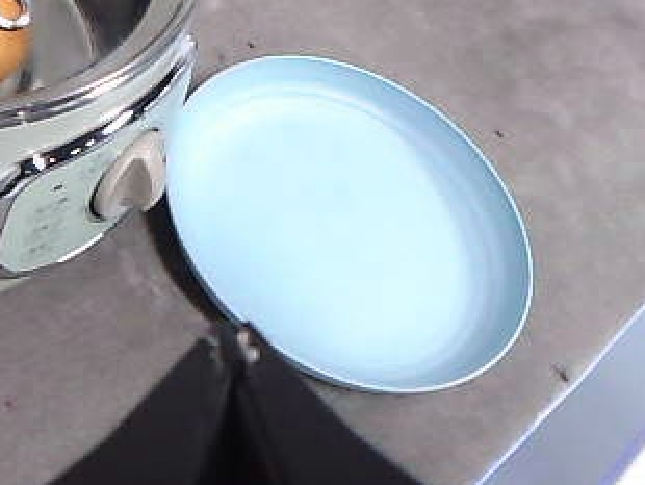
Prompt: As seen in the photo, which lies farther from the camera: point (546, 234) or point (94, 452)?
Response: point (546, 234)

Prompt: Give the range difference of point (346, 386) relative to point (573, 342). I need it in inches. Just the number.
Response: -3.3

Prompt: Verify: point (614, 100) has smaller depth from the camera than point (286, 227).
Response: no

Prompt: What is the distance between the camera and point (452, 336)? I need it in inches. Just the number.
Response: 18.7

